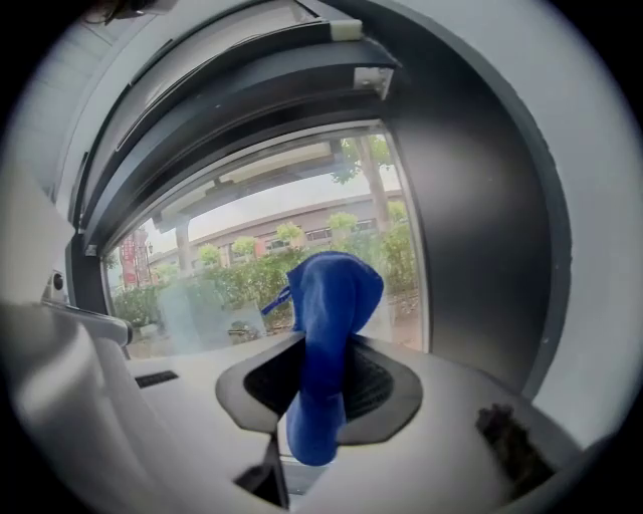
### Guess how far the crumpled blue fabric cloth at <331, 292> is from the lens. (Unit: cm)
9

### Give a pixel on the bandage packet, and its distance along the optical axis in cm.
Not found.

